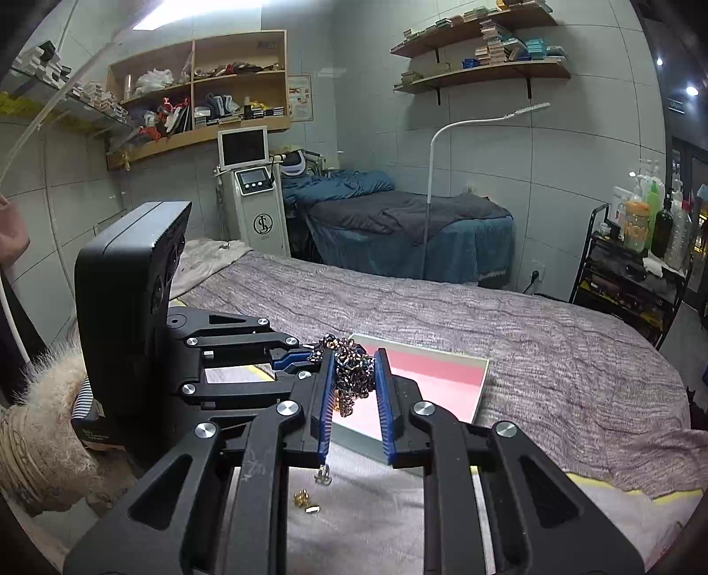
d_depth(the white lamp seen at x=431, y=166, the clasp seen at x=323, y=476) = 26 in.
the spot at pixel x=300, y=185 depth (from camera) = 76 in.
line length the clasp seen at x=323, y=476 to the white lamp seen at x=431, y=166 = 38 in.
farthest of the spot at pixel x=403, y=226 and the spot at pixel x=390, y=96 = The spot at pixel x=390, y=96.
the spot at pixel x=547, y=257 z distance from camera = 46 in.
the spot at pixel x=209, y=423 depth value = 3 in.
